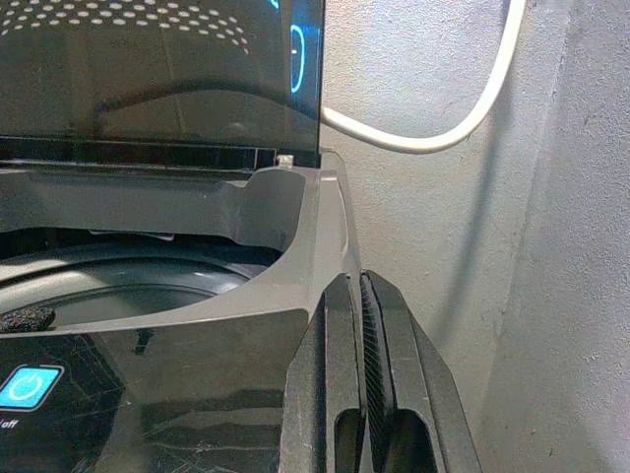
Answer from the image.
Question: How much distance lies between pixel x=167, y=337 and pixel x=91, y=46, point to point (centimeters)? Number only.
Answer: 41.7

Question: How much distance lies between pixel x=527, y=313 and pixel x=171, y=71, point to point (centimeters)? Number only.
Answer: 61.4

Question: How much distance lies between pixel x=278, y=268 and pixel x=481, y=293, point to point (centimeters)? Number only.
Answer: 58.1

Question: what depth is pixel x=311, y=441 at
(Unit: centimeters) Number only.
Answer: 6.3

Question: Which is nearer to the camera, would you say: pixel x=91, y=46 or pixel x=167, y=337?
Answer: pixel x=167, y=337

